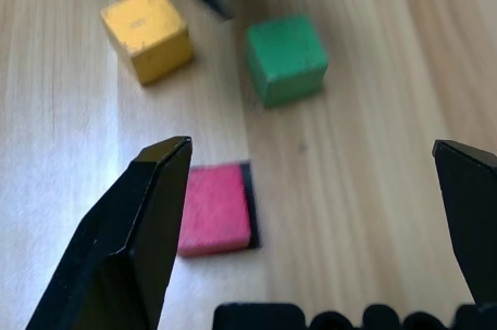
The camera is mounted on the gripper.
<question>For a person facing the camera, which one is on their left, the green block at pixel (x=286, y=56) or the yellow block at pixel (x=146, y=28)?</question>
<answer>The green block.</answer>
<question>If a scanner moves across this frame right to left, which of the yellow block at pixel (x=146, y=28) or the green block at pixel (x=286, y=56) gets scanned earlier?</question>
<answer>The green block.</answer>
